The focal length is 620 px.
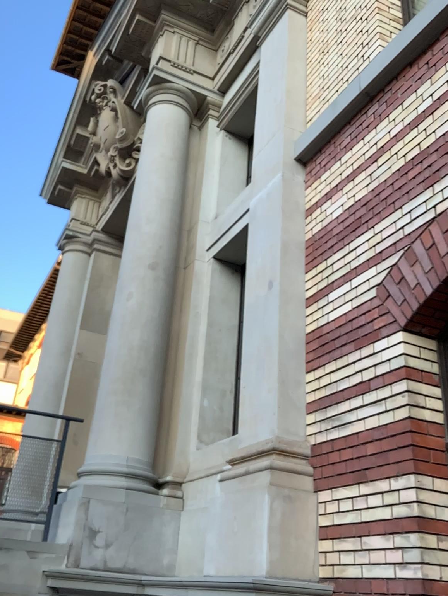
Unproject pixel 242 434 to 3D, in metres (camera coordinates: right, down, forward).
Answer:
(0.13, 0.99, 4.57)

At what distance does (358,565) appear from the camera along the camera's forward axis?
3451 mm

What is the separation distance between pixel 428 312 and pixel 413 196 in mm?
735

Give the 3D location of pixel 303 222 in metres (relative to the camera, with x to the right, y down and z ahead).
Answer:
(0.64, -0.61, 4.98)

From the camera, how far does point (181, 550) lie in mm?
4486

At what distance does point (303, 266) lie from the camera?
15.8 feet

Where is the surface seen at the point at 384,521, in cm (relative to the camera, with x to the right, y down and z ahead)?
(85, 119, 338)

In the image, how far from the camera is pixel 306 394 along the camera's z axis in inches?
170

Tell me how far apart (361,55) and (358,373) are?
2.58m

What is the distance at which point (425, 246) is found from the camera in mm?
3559

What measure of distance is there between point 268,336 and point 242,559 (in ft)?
5.17

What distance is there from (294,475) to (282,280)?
59.4 inches

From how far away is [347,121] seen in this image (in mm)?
4756

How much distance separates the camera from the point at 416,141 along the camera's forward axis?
151 inches

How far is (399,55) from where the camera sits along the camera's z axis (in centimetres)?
413

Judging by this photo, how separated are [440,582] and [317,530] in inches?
35.0

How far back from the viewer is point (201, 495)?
4.81m
